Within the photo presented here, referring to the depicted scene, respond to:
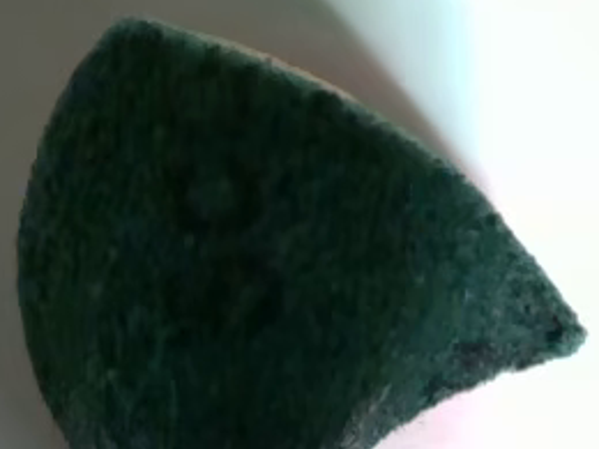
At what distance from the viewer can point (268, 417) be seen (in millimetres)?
74

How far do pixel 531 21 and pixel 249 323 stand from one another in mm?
68

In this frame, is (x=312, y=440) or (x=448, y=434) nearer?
(x=312, y=440)

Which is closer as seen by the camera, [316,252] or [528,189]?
[316,252]

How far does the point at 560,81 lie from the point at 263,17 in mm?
47

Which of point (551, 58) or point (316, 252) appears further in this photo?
point (551, 58)

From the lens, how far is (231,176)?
7.6 cm

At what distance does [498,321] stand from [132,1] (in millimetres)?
59

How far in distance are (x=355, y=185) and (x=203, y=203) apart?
0.054ft

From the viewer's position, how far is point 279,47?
10.1 centimetres

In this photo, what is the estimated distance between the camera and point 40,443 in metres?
0.092

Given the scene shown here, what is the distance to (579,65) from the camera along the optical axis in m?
0.117

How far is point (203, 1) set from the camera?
0.316 ft

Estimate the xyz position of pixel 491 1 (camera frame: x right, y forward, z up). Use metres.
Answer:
(0.026, 0.113, 0.031)

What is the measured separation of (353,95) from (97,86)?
0.041 metres

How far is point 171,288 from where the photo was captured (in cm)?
7.4

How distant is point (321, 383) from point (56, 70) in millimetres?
49

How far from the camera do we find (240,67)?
0.079 metres

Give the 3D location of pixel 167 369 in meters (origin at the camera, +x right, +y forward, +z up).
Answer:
(-0.013, 0.072, -0.014)

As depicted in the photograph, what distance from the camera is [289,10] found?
0.101 meters

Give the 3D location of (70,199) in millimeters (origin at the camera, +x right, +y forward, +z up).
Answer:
(-24, 77, 3)
